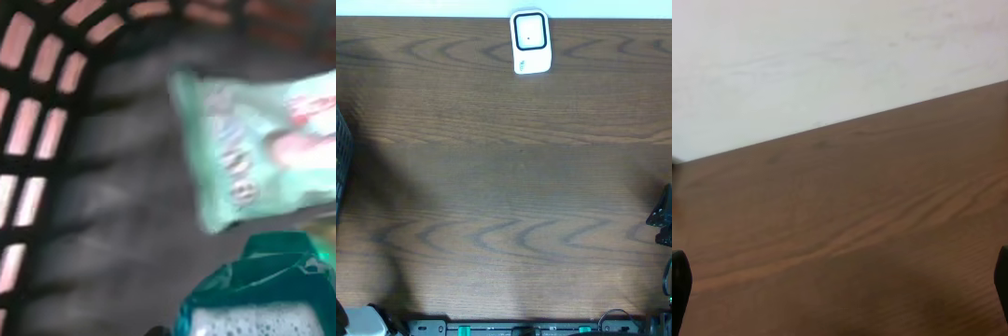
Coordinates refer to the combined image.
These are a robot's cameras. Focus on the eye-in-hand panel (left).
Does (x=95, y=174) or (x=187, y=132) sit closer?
(x=187, y=132)

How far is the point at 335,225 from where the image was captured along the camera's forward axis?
0.224 meters

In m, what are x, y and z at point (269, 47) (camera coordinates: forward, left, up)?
(0.235, -0.052, 0.062)

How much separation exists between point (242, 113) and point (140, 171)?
7.1 cm

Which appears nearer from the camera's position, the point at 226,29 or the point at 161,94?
the point at 226,29

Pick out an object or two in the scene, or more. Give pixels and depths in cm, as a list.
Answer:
- teal packet [263, 326]: 7.8 cm
- mint-green packet [302, 132]: 21.2 cm

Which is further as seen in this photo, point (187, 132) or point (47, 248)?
point (47, 248)

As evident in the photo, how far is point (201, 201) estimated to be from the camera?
9.89 inches

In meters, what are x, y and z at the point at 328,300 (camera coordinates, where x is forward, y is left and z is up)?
(0.078, -0.028, -0.024)

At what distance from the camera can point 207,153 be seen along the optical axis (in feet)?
0.744

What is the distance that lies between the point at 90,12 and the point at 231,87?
0.073 m

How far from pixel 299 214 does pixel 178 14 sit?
120 mm

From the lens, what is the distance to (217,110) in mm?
222

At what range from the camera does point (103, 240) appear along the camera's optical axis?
26.3 centimetres

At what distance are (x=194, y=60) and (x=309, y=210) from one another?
0.101 metres

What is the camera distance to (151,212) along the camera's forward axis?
0.258 m

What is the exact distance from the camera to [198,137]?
0.749ft

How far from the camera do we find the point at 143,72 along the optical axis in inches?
10.19
